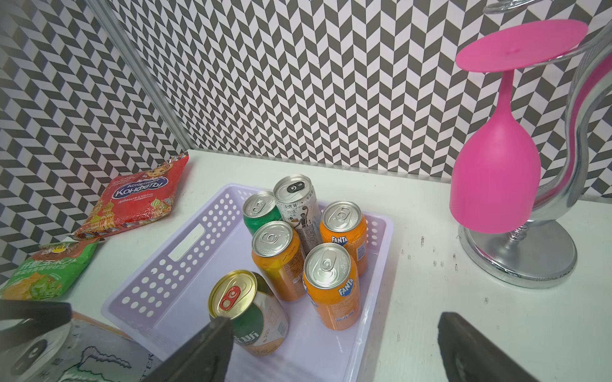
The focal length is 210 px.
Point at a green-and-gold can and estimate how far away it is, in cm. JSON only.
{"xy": [243, 300], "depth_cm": 23.0}
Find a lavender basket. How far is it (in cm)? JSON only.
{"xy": [156, 307], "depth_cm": 34.1}
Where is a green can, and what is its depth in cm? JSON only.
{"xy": [260, 210], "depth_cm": 31.9}
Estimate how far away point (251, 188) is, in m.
0.415
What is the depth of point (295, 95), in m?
0.500
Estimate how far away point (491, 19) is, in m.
0.318
